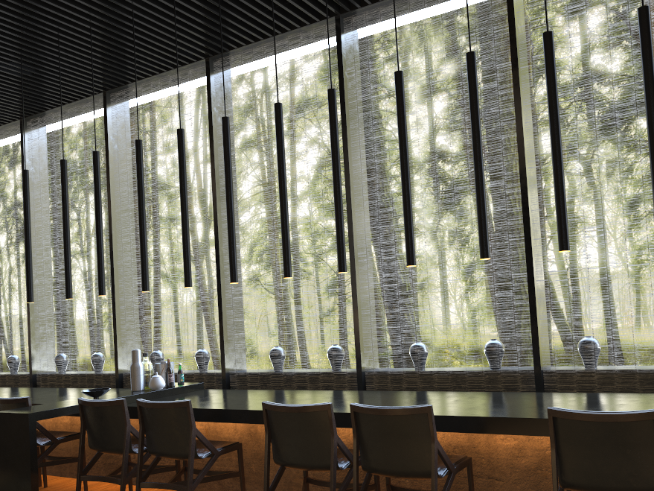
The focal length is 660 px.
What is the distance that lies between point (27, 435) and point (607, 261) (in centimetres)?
420

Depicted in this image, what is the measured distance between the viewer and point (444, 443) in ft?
13.1

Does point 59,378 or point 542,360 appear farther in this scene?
point 59,378

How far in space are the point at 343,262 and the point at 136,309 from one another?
3.82 metres

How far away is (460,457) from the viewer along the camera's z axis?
141 inches

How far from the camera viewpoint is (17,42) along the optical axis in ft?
19.8

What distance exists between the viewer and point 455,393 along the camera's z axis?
456cm

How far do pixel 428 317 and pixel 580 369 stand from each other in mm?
1228

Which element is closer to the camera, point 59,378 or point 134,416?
point 134,416

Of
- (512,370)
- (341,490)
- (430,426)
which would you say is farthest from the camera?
(512,370)

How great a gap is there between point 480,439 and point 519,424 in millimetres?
496

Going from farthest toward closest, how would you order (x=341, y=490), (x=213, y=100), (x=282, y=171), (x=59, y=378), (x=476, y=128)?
(x=59, y=378)
(x=213, y=100)
(x=282, y=171)
(x=476, y=128)
(x=341, y=490)

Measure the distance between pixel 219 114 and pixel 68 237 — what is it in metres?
1.95

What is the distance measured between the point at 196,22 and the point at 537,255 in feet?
11.7

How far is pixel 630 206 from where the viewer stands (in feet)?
54.6

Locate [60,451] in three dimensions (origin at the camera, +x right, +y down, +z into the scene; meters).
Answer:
(-2.38, 1.84, 5.74)

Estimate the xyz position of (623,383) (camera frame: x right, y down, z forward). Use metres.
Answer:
(2.10, 0.98, 4.67)

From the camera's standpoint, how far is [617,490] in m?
2.85

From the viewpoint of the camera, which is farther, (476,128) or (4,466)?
(4,466)

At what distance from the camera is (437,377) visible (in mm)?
5353

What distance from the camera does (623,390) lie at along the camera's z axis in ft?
15.3

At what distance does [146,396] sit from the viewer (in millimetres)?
5233

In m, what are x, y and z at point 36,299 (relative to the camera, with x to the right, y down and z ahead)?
(-3.55, 0.66, 7.97)
